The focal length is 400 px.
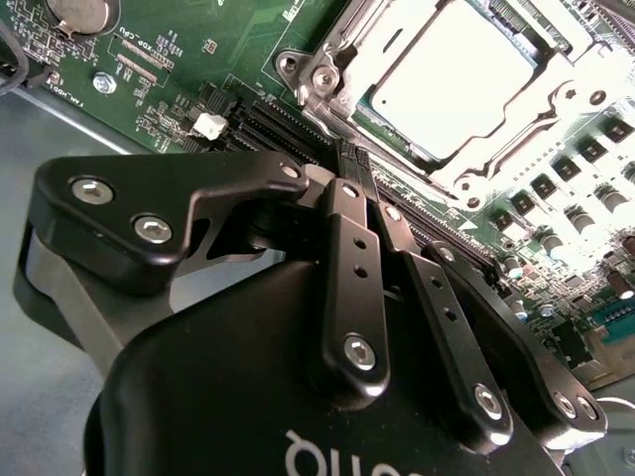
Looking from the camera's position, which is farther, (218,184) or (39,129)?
(39,129)

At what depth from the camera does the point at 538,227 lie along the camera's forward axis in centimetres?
17.8

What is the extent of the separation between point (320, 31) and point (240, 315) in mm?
105

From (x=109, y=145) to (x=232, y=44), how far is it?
0.065m

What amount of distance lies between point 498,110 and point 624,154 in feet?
0.187

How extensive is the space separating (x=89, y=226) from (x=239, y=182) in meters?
0.040

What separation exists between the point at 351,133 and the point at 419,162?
0.099 ft

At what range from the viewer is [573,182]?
0.508 feet

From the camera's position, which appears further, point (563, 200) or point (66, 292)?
point (563, 200)

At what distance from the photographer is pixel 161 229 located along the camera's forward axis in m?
0.077

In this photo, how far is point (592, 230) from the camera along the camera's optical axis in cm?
16.7

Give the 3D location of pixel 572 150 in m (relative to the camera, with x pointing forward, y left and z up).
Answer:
(0.154, -0.102, 0.034)

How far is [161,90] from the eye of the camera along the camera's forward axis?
14.9 centimetres

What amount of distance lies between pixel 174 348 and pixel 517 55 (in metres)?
0.134

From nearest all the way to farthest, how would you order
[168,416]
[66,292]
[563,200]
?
[168,416]
[66,292]
[563,200]

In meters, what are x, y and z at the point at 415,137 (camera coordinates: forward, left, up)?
(0.147, -0.037, 0.037)

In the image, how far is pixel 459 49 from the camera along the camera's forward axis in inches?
5.00

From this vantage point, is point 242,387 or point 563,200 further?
point 563,200

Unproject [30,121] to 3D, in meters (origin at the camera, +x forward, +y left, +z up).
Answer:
(0.142, 0.104, 0.042)

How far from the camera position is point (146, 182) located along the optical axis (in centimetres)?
8.5

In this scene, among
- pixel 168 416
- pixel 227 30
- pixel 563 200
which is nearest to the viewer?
pixel 168 416

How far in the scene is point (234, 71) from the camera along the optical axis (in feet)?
0.470

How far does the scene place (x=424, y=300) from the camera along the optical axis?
0.310ft
